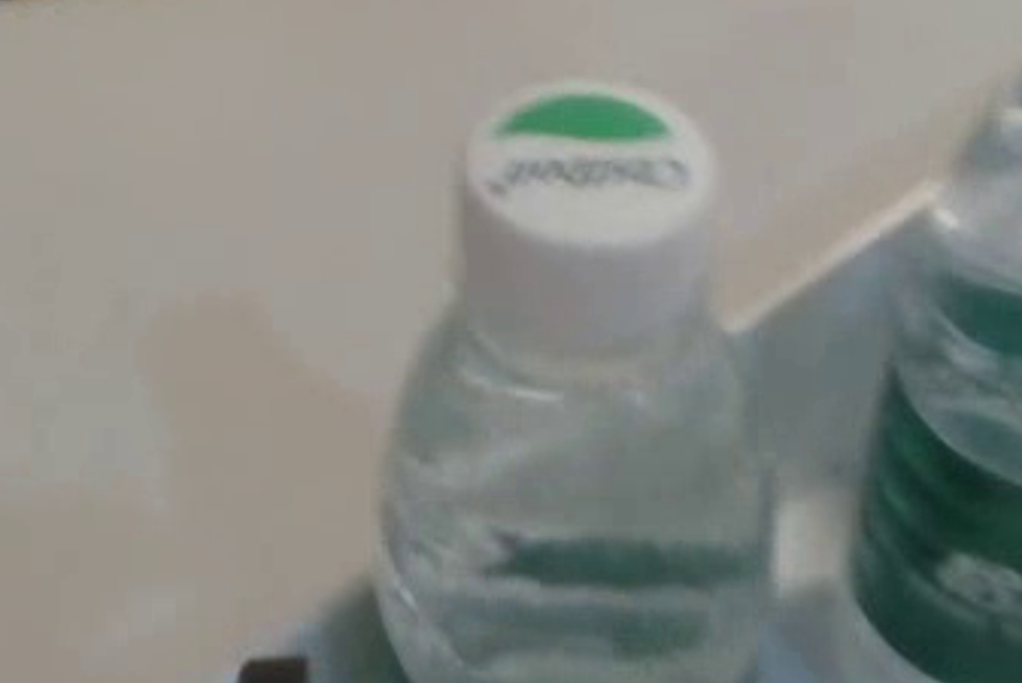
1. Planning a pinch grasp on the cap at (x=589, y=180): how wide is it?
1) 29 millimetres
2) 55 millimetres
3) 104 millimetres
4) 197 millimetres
1
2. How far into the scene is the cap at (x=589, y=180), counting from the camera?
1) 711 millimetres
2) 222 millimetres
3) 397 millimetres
2
